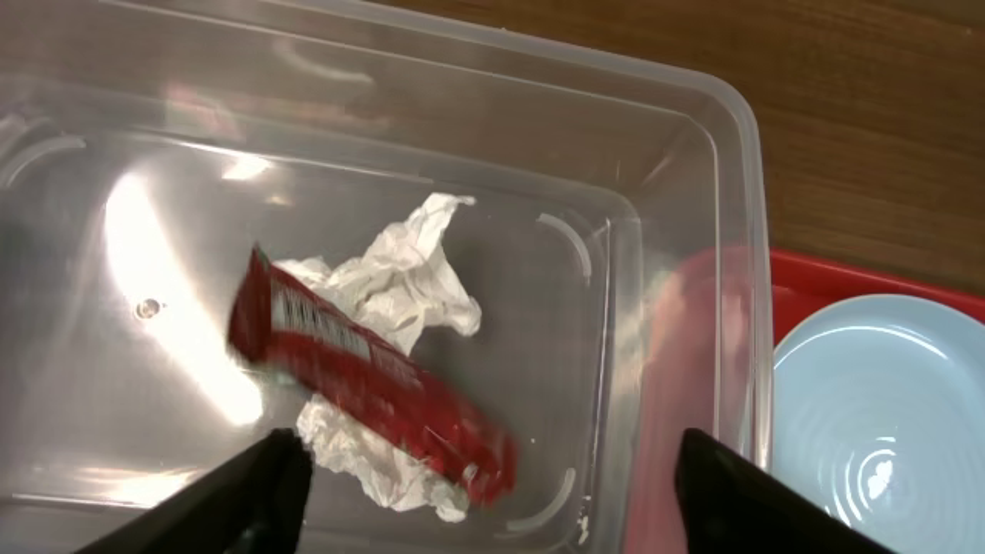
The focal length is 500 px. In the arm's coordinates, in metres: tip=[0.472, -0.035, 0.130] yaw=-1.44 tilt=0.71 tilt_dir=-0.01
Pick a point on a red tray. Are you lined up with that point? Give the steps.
Red tray: pixel (816, 282)
Where the gripper would land if lowered vertically: (459, 431)
Error right in the image ≈ 0.184 m
Error up in the image ≈ 0.074 m
Image right, in the arm's axes = (cos(yaw), sin(yaw)) = (cos(-1.44), sin(-1.44)) = (0.130, -0.991)
Image up, in the arm's axes = (-sin(yaw), cos(yaw)) = (0.991, 0.130)
Move = error right × image right + error up × image up = 0.184 × (0.130, -0.991) + 0.074 × (0.991, 0.130) = (0.097, -0.173) m
Target = tip + move = (0.472, -0.035) + (0.097, -0.173) = (0.569, -0.208) m
Length of the move = √(0.097² + (-0.173)²) = 0.198 m
Lined up (within 0.02 m)? 0.198 ≥ 0.02, so no
